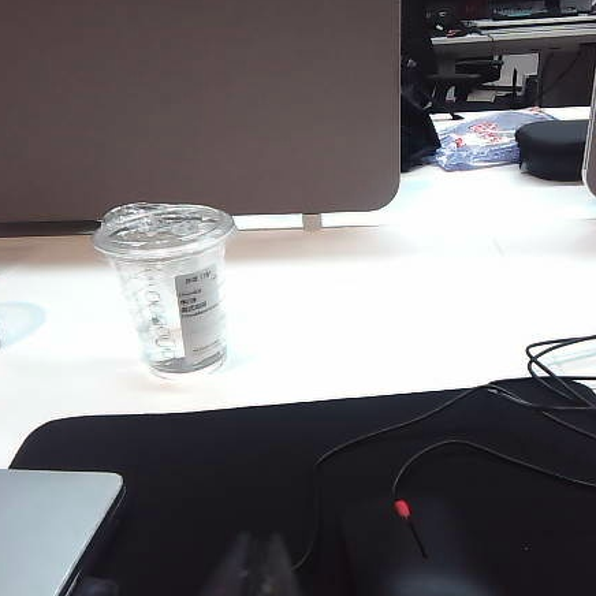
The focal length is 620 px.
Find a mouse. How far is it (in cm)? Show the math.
Position in the image: (424, 595)
Endpoints: (350, 574), (485, 574)
Size in pixels = 485 - 350 = 135 px
Actual size ≈ 5.6 cm
Distance = focal length * actual size / size in pixels = 620 * 5.6 / 135 = 25.7 cm
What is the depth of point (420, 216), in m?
0.748
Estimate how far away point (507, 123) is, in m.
0.981
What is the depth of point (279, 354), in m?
0.472
